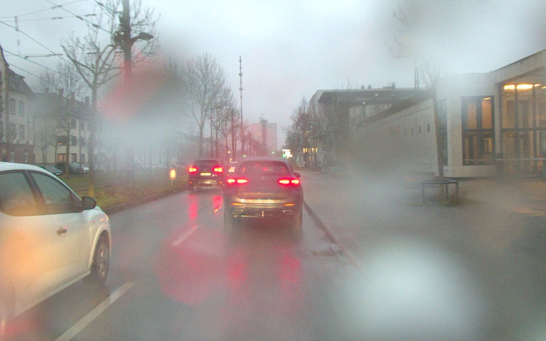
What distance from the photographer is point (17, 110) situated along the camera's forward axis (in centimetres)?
7711

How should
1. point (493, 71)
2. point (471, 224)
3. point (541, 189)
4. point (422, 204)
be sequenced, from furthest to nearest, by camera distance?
1. point (493, 71)
2. point (541, 189)
3. point (422, 204)
4. point (471, 224)

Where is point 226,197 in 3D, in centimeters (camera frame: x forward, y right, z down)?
(1140, -102, 57)

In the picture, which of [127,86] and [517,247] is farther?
[127,86]

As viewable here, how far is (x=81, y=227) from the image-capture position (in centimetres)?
565

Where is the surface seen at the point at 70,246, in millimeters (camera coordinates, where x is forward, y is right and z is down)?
(5345, -2067, 739)

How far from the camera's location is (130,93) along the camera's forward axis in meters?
21.0

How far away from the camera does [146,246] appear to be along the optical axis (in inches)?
377

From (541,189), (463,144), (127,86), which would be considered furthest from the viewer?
(463,144)

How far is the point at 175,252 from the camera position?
347 inches

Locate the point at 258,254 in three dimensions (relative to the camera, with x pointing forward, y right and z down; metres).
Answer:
(11.33, -0.30, 1.74)

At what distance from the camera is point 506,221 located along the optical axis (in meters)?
11.2

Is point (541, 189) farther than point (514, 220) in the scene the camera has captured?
Yes

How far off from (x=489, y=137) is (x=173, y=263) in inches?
975

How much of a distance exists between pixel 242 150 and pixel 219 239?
189 cm

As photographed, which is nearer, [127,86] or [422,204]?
[422,204]

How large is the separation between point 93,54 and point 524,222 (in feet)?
46.9

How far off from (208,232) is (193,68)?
33.7 meters

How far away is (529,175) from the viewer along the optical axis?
28.2 m

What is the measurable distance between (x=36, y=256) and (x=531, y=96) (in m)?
38.3

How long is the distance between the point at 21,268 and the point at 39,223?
0.53 meters

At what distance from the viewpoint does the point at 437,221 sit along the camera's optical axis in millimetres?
11904

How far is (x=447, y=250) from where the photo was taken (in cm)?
841
